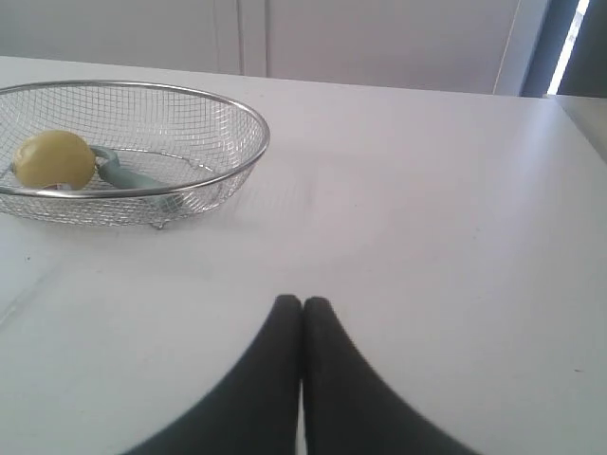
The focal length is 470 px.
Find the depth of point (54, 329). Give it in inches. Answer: Approx. 12.6 inches
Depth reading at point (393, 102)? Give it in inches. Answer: Approx. 25.8 inches
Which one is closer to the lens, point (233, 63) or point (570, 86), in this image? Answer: Point (570, 86)
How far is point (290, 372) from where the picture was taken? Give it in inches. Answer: Approx. 3.3 inches
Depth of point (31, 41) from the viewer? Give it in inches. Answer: Approx. 40.1 inches
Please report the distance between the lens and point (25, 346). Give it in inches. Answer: Approx. 12.1 inches
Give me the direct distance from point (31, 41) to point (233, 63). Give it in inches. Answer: Approx. 18.2 inches
